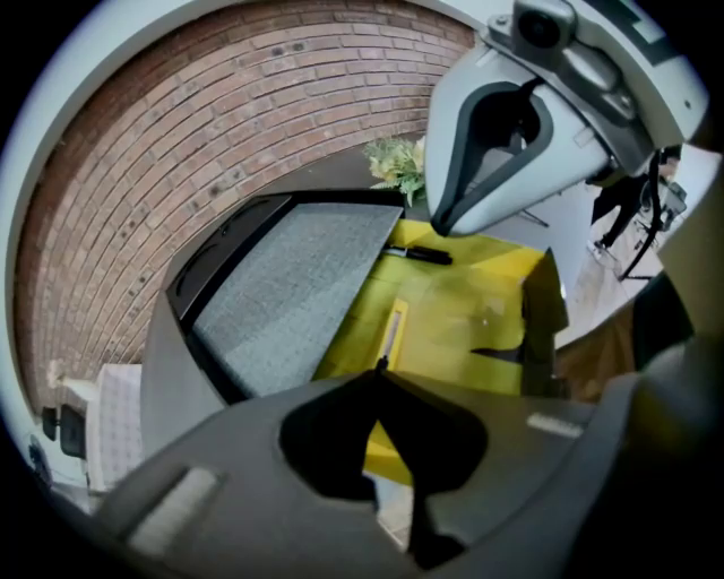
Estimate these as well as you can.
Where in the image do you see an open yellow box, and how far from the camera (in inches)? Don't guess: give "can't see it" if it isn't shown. (464, 321), 6 inches
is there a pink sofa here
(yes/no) no
